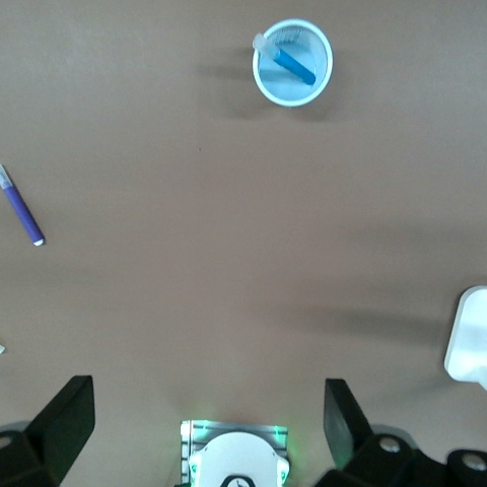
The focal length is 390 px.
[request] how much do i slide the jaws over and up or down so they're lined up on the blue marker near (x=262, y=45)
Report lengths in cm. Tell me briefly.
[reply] 4.0 centimetres right and 24.9 centimetres up, roughly.
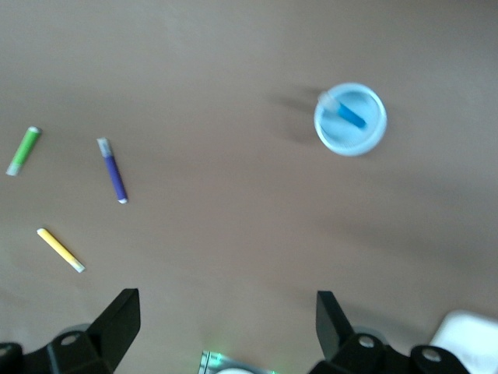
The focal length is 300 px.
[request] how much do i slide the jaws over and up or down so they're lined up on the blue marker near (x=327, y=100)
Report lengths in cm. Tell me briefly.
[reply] 11.7 centimetres right and 14.8 centimetres up, roughly.
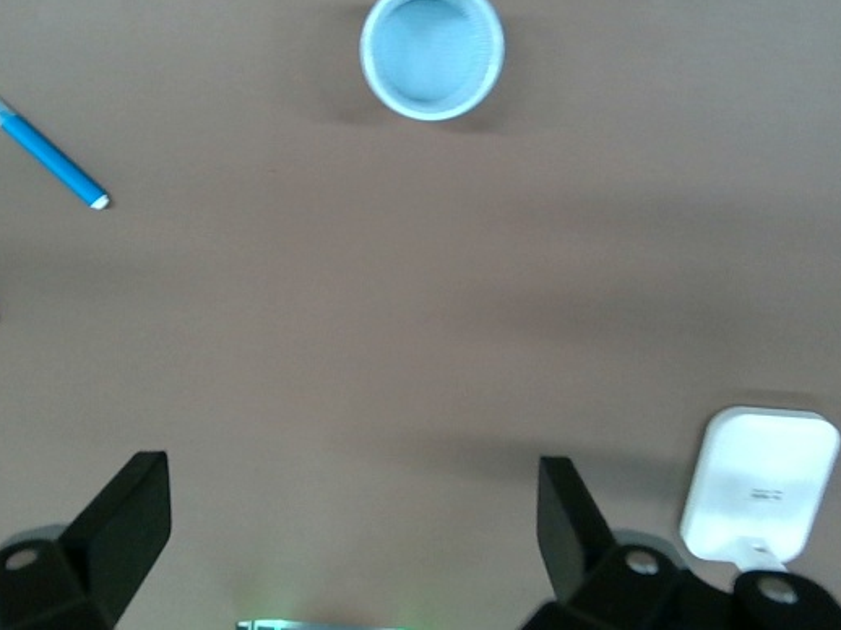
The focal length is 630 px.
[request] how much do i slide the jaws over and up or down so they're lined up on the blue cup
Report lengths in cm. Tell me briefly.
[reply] 3.8 centimetres right and 18.4 centimetres up, roughly.
